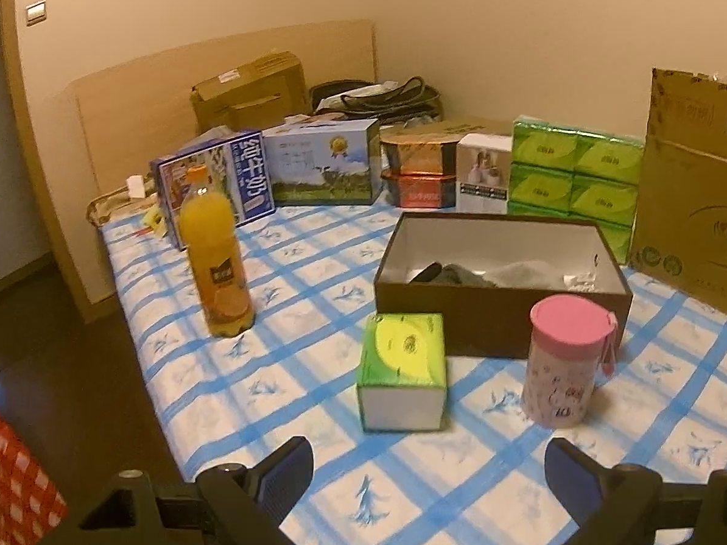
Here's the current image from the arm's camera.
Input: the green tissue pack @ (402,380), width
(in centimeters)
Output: Approximately 9.7 centimetres
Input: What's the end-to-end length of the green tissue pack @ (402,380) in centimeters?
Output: Approximately 14.8 centimetres
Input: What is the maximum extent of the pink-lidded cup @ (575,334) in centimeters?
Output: Approximately 15.9 centimetres
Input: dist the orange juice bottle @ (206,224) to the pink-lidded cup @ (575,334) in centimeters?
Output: Approximately 52.1 centimetres
